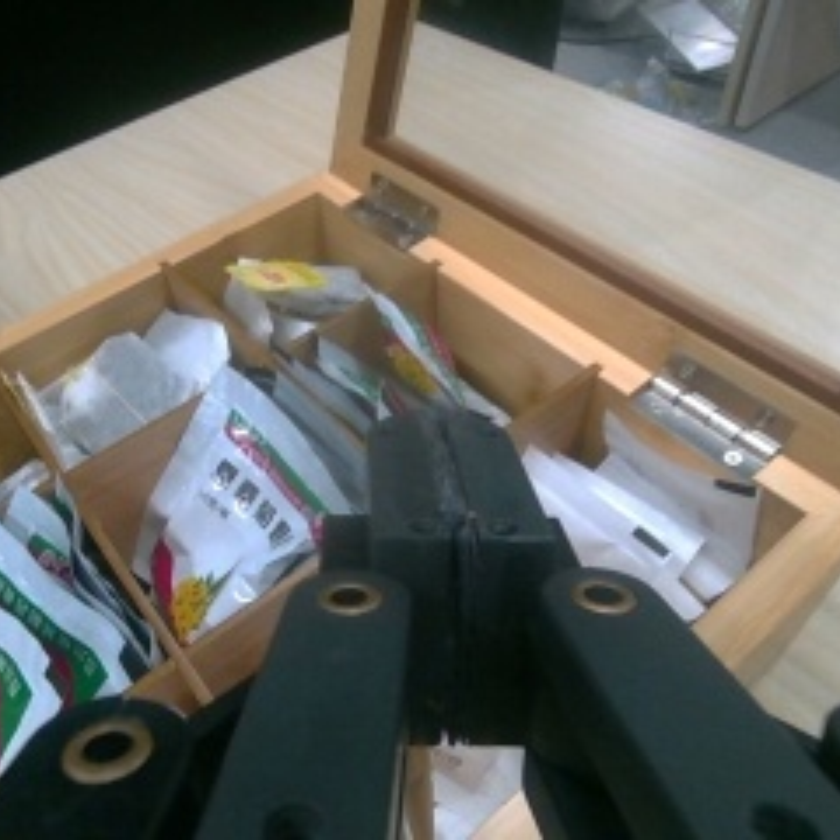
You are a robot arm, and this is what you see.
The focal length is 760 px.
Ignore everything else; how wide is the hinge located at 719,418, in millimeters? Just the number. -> 19
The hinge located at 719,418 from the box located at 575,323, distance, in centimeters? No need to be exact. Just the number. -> 5
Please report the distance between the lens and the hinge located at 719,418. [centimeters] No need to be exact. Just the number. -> 21
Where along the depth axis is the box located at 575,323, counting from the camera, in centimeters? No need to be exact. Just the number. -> 24
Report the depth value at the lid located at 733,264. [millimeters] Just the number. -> 209
